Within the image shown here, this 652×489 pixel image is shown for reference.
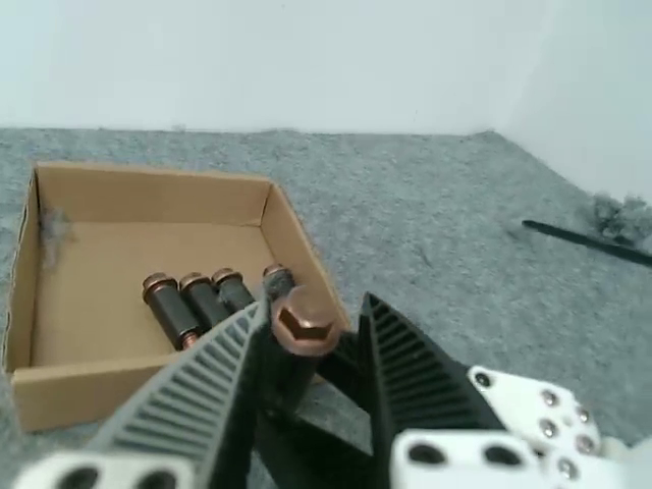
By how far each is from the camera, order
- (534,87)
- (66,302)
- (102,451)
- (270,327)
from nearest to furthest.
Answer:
(102,451), (270,327), (66,302), (534,87)

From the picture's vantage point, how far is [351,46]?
1.842 ft

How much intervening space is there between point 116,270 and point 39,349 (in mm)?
72

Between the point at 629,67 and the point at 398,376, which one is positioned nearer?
the point at 398,376

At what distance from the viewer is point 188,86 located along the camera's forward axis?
0.487 meters

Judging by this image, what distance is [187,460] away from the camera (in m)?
0.073

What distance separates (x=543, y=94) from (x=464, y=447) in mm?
821

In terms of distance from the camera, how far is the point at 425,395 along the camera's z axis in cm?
8.8

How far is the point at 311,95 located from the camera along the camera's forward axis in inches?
22.63

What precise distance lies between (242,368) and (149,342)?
0.197 metres

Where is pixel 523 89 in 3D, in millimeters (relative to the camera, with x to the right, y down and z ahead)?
(331, -270, 780)

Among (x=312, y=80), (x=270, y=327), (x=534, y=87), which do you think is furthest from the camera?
(x=534, y=87)

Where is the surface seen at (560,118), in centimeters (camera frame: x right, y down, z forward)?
(38.0, -21.1, 74.9)

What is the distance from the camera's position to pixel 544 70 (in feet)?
2.468

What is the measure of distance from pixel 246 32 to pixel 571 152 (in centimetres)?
54.9

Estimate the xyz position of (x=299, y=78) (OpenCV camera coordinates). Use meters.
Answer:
(-0.034, -0.203, 0.551)

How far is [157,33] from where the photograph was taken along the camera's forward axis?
43.7 cm

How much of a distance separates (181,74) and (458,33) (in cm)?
38.4

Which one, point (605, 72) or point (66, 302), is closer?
point (66, 302)

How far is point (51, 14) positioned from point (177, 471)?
0.444m

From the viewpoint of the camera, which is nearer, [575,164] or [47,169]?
[47,169]

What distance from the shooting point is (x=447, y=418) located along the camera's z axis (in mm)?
82

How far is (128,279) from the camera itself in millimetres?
305
